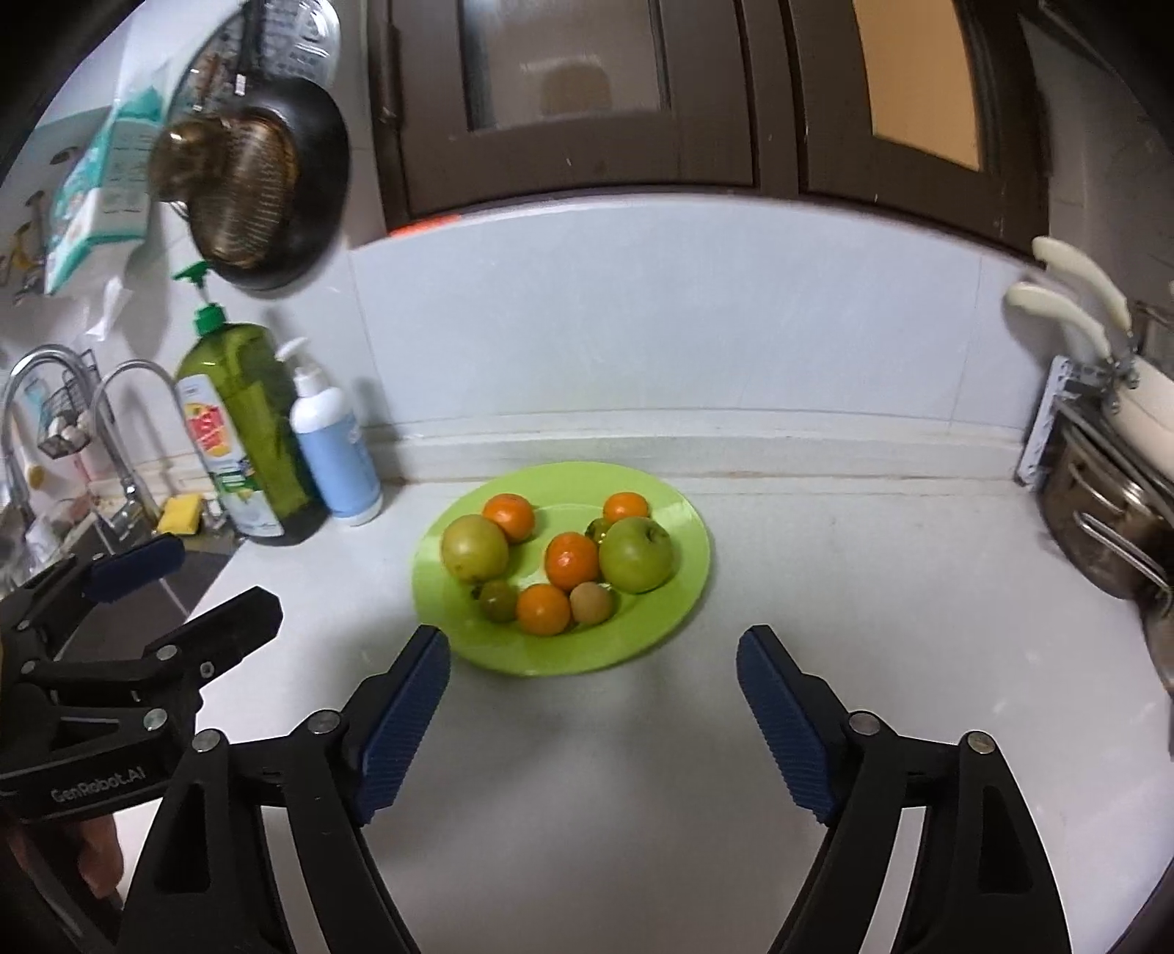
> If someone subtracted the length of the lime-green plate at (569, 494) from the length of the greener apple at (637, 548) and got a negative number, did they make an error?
no
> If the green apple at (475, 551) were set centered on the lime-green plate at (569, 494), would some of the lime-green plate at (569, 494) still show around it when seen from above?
yes
